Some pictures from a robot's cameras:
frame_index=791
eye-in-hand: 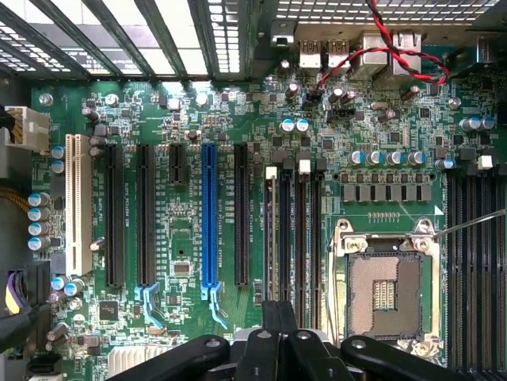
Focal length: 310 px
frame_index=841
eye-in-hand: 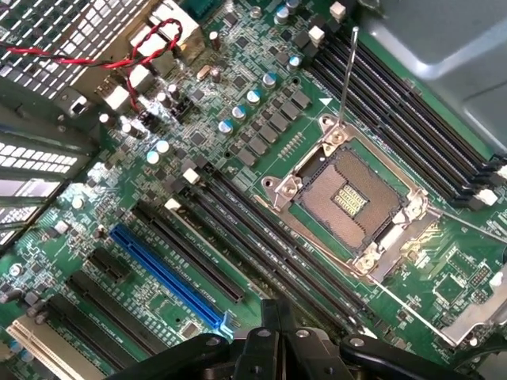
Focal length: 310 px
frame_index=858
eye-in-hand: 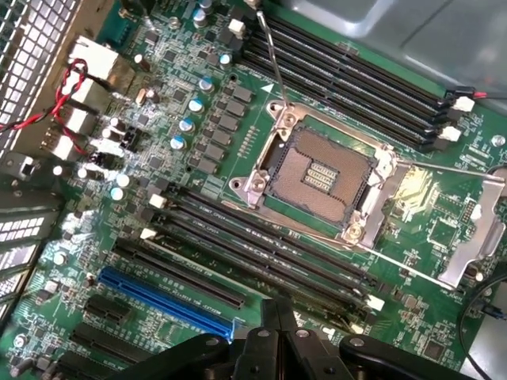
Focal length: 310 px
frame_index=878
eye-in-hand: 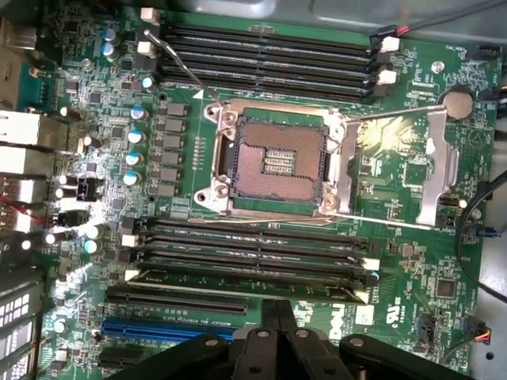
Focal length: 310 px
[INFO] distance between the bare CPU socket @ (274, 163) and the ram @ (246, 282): 8 centimeters
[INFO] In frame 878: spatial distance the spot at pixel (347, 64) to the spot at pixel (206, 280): 16 centimeters
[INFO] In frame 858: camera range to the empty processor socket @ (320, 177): 21 centimeters
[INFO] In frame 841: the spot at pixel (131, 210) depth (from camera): 19 centimeters
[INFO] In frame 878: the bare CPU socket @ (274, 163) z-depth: 21 centimeters
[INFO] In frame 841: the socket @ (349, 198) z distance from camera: 21 centimeters
